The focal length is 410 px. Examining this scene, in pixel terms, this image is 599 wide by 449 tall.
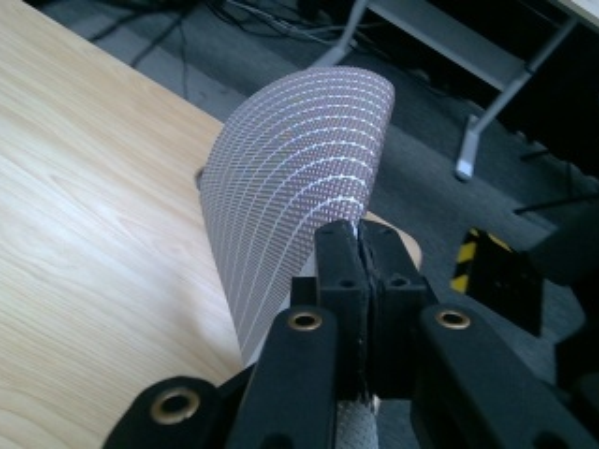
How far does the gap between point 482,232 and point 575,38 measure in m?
0.922

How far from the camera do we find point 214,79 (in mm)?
1534

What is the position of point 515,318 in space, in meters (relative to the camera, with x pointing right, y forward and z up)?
(0.758, 1.388, -0.332)

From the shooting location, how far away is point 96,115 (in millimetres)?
453

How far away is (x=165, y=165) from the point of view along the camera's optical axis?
0.446 meters

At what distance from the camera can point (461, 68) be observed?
6.416ft

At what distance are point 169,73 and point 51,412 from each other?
1383 mm

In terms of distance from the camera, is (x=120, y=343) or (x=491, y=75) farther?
(x=491, y=75)

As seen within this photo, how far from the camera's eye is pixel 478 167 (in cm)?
179.4

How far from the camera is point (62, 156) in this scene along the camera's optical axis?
41.1cm

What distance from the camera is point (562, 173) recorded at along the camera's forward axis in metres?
2.028

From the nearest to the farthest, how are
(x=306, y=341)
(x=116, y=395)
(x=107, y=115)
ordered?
(x=306, y=341) → (x=116, y=395) → (x=107, y=115)

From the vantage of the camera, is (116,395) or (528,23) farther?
(528,23)

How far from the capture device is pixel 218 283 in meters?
0.391

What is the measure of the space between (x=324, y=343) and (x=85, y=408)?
0.311 metres

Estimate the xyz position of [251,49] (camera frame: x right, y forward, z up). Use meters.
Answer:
(-0.199, 1.717, 0.737)

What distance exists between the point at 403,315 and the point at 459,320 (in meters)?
0.011

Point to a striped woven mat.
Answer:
(300, 188)
